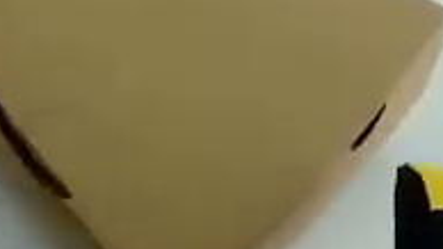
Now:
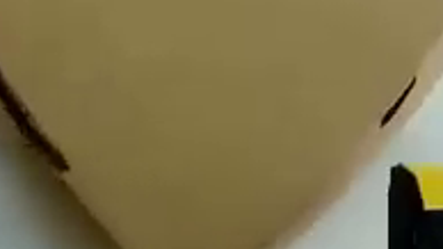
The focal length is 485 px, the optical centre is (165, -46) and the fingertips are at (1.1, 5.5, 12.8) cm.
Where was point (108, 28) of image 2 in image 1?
[101, 67]
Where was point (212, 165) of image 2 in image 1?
[194, 186]
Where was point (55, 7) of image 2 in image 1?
[52, 49]
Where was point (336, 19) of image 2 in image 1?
[309, 52]
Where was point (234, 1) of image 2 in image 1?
[214, 38]
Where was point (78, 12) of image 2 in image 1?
[74, 53]
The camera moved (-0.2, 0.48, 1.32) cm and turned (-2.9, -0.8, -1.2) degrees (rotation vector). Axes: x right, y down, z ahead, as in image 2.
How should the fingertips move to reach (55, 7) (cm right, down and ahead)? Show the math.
Same point in image 1: (52, 49)
Lens distortion: too large to triangulate
Depth by eye: about 13.8 cm
Right of the camera = (x - centre x) * depth / focal length = (55 - 165) * 13.8 / 485 = -3.1 cm
Down from the camera = (y - centre y) * depth / focal length = (7 - (-46)) * 13.8 / 485 = 1.5 cm
From the fingertips = (right, down, depth) - fingertips = (-3.1, 1.5, 13.8) - (1.1, 5.5, 12.8) = (-4.2, -4.0, 1.0) cm
If I closed now, would that point be between the fingertips? no
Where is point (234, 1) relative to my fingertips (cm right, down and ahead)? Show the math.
Same point in image 1: (214, 38)
Lens distortion: too large to triangulate
Depth by eye: about 14.4 cm
Right of the camera = (x - centre x) * depth / focal length = (234 - 165) * 14.4 / 485 = 2.0 cm
Down from the camera = (y - centre y) * depth / focal length = (1 - (-46)) * 14.4 / 485 = 1.4 cm
From the fingertips = (right, down, depth) - fingertips = (2.0, 1.4, 14.4) - (1.1, 5.5, 12.8) = (0.9, -4.1, 1.6) cm
If I closed now, would that point be between the fingertips? no
